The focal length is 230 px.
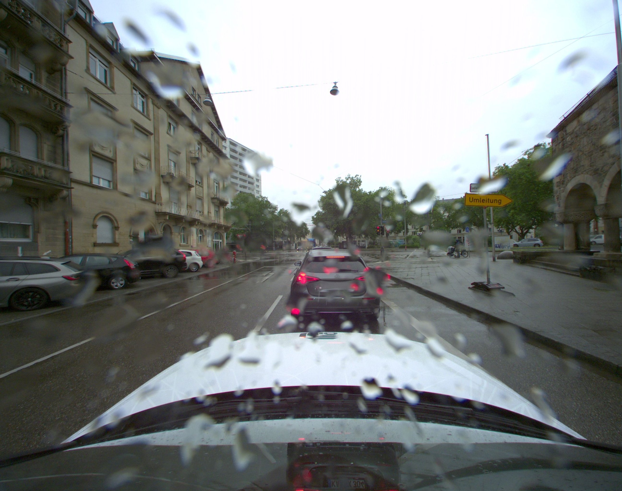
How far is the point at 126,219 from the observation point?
1735 centimetres

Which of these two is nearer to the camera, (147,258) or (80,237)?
(147,258)

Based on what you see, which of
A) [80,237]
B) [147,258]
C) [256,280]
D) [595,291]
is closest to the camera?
[595,291]

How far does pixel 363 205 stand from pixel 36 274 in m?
56.8

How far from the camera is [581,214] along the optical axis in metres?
11.0

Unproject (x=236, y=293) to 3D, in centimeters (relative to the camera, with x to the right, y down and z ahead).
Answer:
(-263, 161, 776)

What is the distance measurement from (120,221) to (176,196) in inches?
316

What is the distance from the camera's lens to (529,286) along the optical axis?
662 cm

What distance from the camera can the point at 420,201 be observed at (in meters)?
6.91

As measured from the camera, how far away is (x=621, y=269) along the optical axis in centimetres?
633

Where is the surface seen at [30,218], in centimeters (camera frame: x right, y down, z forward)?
(-1439, -128, 1174)

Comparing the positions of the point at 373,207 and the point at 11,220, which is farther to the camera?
the point at 373,207

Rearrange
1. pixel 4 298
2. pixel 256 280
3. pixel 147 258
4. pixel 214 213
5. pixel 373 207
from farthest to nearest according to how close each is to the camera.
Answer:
pixel 373 207
pixel 214 213
pixel 147 258
pixel 256 280
pixel 4 298

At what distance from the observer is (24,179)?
34.6ft

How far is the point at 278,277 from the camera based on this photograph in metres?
11.3

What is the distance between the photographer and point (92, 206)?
14824mm

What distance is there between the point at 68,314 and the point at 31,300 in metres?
0.91

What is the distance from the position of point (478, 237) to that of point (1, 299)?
3644 cm

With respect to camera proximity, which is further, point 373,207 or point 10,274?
point 373,207

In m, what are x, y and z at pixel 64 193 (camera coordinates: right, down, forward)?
(-13.22, -2.63, 12.25)

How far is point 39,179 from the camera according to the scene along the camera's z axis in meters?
11.2

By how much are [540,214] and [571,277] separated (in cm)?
365

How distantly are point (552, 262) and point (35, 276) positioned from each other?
18.7 m
